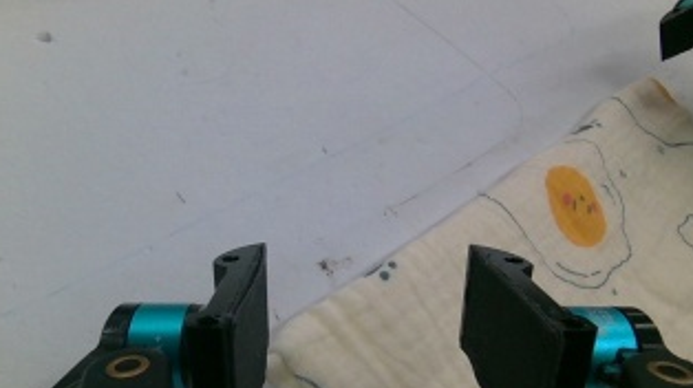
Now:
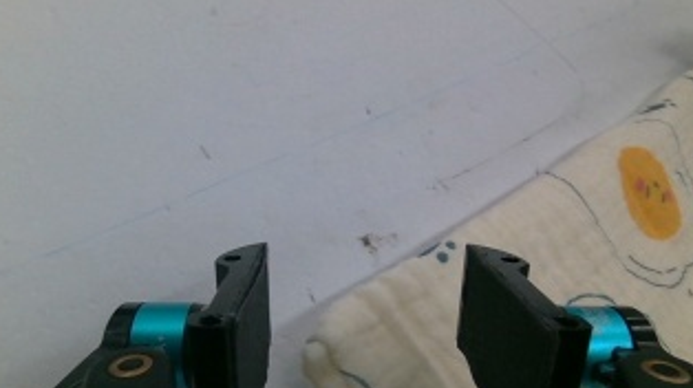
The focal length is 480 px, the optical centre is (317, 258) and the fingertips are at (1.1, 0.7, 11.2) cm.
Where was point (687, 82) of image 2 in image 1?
[614, 103]
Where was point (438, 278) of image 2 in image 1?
[381, 294]
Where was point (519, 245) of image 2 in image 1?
[453, 260]
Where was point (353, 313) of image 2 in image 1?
[306, 327]
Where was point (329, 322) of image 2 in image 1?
[284, 336]
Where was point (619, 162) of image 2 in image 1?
[546, 180]
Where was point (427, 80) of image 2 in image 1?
[377, 118]
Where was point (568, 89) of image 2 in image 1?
[508, 116]
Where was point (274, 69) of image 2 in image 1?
[240, 119]
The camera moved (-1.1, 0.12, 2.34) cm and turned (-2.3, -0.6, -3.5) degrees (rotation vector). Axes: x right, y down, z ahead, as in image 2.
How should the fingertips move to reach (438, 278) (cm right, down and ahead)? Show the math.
Match in image 1: (381, 294)
Lens distortion: small
Without the rotation = (381, 294) rotated by (2.3, 0.6, 3.5) degrees = (384, 279)
Disparity in x = 384 - 438 = -54 px
Pixels from centre = 384 - 317 = 67 px
Depth = (focal length * move right - pixels from centre * move ahead) / disparity = (480 * (-1.1) - 67 * 2.34) / (-54) = (-528 - 156.78) / (-54) = -684.78 / (-54) = 12.7 cm
Right of the camera = (x - centre x) * depth / focal length = (438 - 317) * 12.7 / 480 = 3.2 cm
Down from the camera = (y - centre y) * depth / focal length = (278 - 258) * 12.7 / 480 = 0.5 cm
From the fingertips = (right, down, depth) - fingertips = (3.2, 0.5, 12.7) - (1.1, 0.7, 11.2) = (2.1, -0.2, 1.5) cm
Would the fingertips close on that exact spot? maybe
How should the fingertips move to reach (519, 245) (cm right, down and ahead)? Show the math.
Match in image 1: (453, 260)
Lens distortion: small
Without the rotation = (453, 260) rotated by (2.3, 0.6, 3.5) degrees = (459, 249)
Disparity in x = 459 - 519 = -60 px
Pixels from centre = 459 - 317 = 142 px
Depth = (focal length * move right - pixels from centre * move ahead) / disparity = (480 * (-1.1) - 142 * 2.34) / (-60) = (-528 - 332.28) / (-60) = -860.28 / (-60) = 14.3 cm
Right of the camera = (x - centre x) * depth / focal length = (519 - 317) * 14.3 / 480 = 6.0 cm
Down from the camera = (y - centre y) * depth / focal length = (245 - 258) * 14.3 / 480 = -0.4 cm
From the fingertips = (right, down, depth) - fingertips = (6.0, -0.4, 14.3) - (1.1, 0.7, 11.2) = (4.9, -1.1, 3.1) cm
Would the fingertips close on that exact spot? no
